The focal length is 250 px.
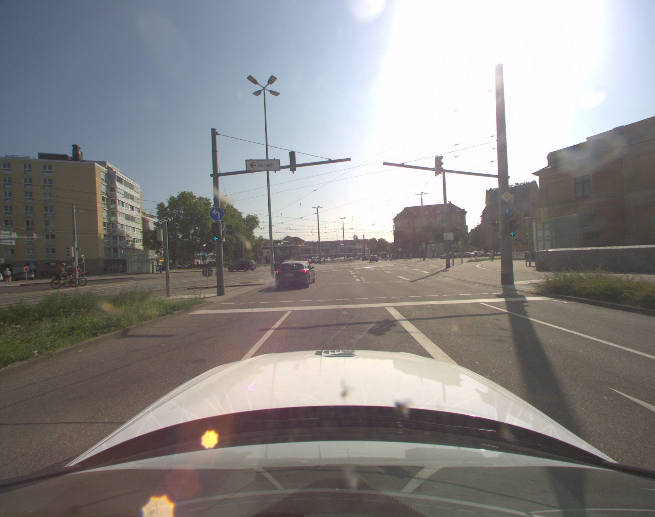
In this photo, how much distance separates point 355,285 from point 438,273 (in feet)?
36.6

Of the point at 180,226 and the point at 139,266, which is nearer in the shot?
the point at 139,266

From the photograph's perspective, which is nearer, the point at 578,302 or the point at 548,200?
the point at 578,302

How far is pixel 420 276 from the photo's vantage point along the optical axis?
18.2 metres

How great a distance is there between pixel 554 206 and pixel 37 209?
282ft

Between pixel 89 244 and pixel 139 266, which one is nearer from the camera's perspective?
pixel 139 266

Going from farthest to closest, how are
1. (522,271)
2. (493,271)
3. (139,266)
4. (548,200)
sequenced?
(139,266), (548,200), (493,271), (522,271)

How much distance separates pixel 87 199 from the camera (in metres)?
49.8

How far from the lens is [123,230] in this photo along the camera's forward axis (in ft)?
190

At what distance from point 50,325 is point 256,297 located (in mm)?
5677

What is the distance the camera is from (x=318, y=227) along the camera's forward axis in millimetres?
59659

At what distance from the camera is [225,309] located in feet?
24.9

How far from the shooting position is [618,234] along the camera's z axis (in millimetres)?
25162

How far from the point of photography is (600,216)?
86.0 feet

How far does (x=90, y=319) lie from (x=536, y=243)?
3153cm

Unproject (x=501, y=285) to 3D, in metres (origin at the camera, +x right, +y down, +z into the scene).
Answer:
(8.27, 1.37, 11.94)

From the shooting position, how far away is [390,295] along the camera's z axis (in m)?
9.65

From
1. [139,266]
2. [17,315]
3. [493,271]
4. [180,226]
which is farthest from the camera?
[180,226]

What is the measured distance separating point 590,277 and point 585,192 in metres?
33.0

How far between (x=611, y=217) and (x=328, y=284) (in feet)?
104

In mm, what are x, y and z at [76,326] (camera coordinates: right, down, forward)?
(-5349, 1423, 5121)

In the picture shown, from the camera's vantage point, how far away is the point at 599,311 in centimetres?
639

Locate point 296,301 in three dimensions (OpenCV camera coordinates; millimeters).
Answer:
(-1271, 1572, 8816)
